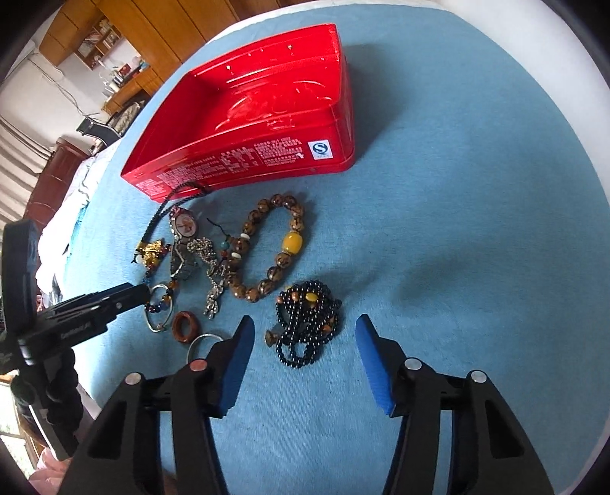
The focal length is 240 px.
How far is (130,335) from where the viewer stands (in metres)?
0.197

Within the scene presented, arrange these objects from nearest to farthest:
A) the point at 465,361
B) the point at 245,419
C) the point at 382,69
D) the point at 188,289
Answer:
the point at 465,361 → the point at 245,419 → the point at 188,289 → the point at 382,69

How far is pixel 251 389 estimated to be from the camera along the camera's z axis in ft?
0.481

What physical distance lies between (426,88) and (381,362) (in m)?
0.287

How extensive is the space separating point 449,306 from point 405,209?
76mm

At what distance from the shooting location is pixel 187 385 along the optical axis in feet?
0.204

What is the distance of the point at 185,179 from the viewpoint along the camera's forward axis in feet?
0.658

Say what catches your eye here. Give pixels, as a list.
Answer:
- brown bead bracelet [271, 251]
- black bead strand [309, 316]

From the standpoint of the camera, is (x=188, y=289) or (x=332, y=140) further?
(x=188, y=289)

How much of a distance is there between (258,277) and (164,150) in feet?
0.785

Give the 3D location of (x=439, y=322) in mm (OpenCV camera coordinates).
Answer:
(86, 40, 127)

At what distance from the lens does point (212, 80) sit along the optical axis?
278 mm

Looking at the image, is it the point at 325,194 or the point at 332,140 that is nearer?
the point at 332,140

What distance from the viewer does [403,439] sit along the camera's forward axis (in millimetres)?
44

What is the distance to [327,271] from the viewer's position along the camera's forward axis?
16.0 cm

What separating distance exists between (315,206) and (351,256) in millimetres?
50

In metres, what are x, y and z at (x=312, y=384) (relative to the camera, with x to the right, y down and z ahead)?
(0.005, 0.082, 0.137)

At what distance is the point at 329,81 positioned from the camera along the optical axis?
0.233 meters
